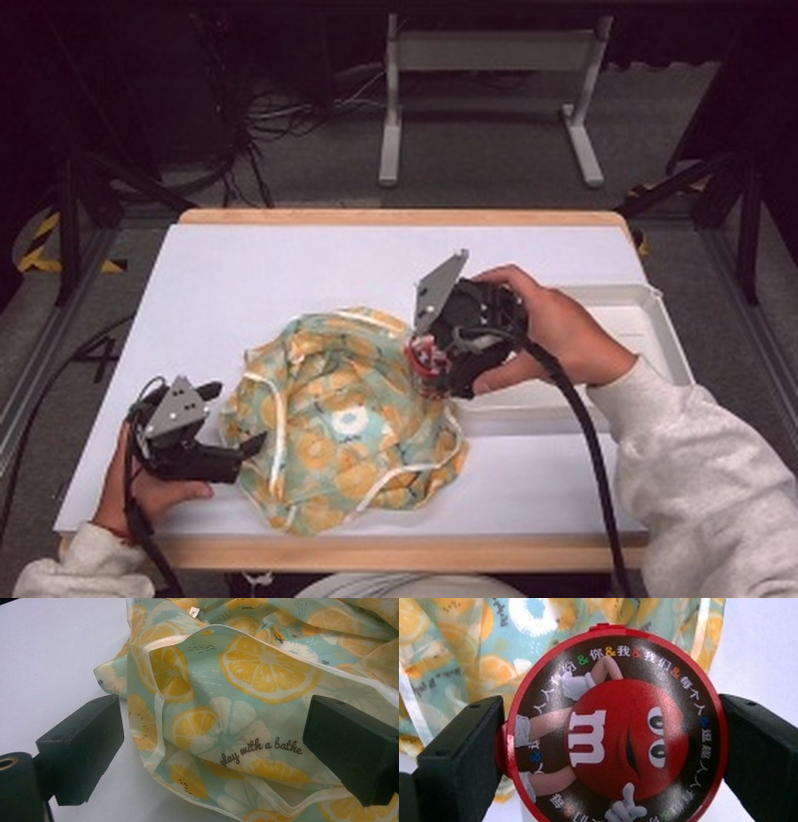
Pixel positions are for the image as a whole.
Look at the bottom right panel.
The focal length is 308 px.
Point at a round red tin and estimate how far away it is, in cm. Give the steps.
Position in the image: (614, 750)
Opposite edges: (517, 691), (715, 790)
Size in pixels = √((715 - 517)² + (790 - 691)²) = 221 px
True size ≈ 6.3 cm
Distance = focal length · true size / size in pixels = 308 · 6.3 / 221 = 8.8 cm
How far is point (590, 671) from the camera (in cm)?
8.6
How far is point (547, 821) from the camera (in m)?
0.085
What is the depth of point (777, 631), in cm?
31.2
